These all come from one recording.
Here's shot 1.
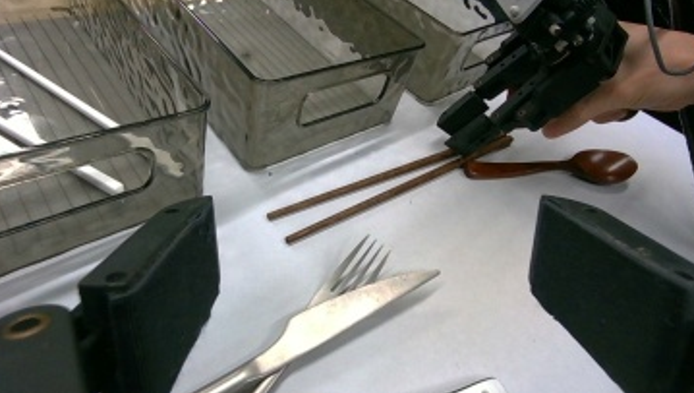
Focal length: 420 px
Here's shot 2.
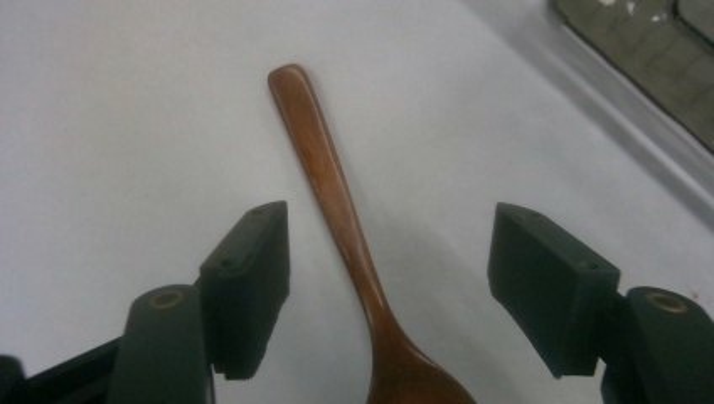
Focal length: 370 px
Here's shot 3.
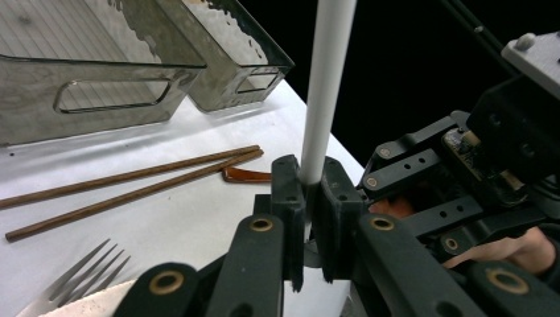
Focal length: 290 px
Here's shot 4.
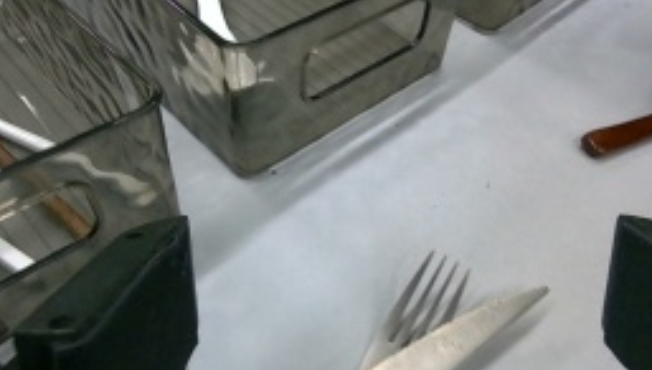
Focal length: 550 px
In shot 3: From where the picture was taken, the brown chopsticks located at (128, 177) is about 22.6 cm away.
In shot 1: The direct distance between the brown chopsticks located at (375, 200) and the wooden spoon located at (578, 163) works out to 20.9 cm.
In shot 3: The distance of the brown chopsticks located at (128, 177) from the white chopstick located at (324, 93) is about 20.5 cm.
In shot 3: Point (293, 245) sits 7.7 cm from the camera.
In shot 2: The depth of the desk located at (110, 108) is 15.1 cm.
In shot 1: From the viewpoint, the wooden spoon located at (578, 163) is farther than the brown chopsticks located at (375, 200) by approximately 7.9 cm.
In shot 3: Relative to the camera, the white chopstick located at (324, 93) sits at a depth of 7.1 cm.
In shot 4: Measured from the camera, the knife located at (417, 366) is 19.8 cm away.
